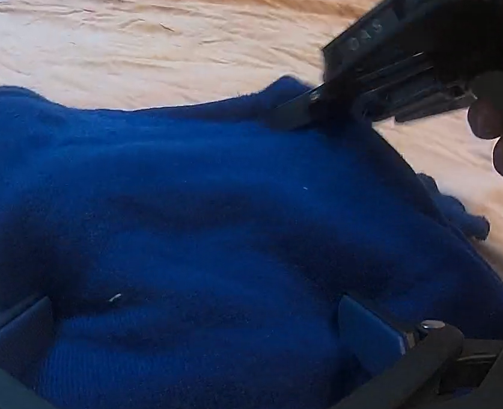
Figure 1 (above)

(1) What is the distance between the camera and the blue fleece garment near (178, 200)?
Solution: About 6.4in.
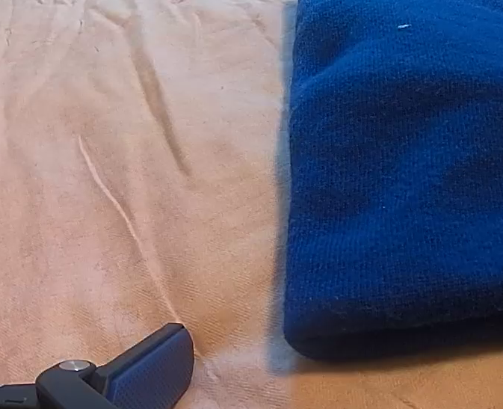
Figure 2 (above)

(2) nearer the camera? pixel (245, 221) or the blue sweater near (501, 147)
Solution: The nearer one is the blue sweater near (501, 147).
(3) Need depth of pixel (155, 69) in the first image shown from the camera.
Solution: Depth: 14.5in.
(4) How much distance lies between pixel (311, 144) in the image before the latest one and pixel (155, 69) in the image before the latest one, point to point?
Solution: Close to 8.1in.
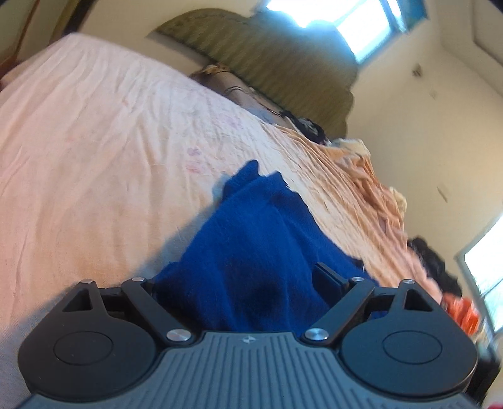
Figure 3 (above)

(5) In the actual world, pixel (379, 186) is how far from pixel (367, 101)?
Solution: I get 60.5in.
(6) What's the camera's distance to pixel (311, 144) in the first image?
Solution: It's about 8.6in away.
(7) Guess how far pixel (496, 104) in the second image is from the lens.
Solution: Roughly 6.7in from the viewpoint.
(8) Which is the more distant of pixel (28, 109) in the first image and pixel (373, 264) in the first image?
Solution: pixel (28, 109) in the first image
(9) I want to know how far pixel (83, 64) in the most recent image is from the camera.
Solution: It's 8.1in away.
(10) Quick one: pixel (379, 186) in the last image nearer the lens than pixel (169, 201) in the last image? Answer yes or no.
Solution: no
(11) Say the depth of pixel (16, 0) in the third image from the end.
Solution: About 21.1in.
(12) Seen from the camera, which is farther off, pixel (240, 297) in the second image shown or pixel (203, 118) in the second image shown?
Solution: Pixel (203, 118) in the second image shown is farther.
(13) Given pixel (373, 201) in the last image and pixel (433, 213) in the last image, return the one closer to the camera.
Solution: pixel (373, 201) in the last image
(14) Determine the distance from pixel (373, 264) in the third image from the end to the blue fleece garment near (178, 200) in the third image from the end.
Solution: Approximately 3.0in.
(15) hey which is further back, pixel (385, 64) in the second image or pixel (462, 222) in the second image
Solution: Looks like pixel (385, 64) in the second image.
